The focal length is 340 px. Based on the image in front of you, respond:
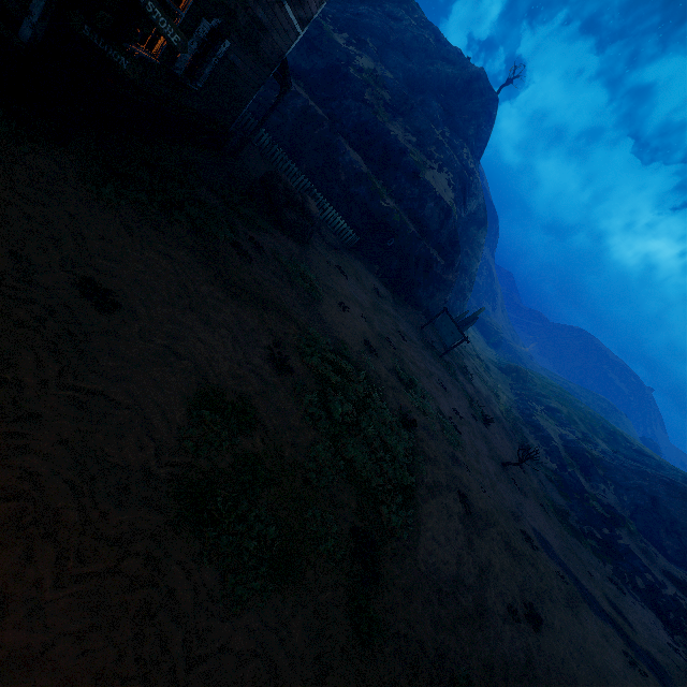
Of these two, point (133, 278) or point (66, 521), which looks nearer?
point (66, 521)

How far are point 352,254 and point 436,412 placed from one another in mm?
11003

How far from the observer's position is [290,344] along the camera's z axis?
843 cm

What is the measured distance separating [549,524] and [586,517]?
8.40m

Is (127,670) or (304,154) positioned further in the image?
(304,154)

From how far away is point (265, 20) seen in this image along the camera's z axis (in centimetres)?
972

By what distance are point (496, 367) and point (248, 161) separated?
45.3 metres

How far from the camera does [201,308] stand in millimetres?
6656

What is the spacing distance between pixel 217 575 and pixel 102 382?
267 centimetres

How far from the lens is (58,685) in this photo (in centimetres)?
256

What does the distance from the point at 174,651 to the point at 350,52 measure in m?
38.5

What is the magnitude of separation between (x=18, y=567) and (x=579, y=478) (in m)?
32.3

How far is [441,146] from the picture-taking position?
33.3 metres

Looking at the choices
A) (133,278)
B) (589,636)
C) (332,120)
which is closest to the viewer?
(133,278)

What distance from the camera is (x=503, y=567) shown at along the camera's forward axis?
973cm

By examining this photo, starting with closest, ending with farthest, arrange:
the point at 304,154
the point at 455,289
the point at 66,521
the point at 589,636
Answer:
1. the point at 66,521
2. the point at 589,636
3. the point at 304,154
4. the point at 455,289

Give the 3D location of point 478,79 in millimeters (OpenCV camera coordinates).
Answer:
(16337, -31958, 41656)

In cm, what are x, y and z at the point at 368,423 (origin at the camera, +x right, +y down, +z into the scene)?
(65, 206, 885)

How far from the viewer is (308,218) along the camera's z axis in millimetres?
14180

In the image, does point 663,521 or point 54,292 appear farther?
point 663,521

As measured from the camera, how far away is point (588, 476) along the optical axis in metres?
28.7

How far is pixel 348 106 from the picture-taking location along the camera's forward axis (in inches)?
1038

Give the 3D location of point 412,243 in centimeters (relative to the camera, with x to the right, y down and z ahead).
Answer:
(492, -713, 2439)
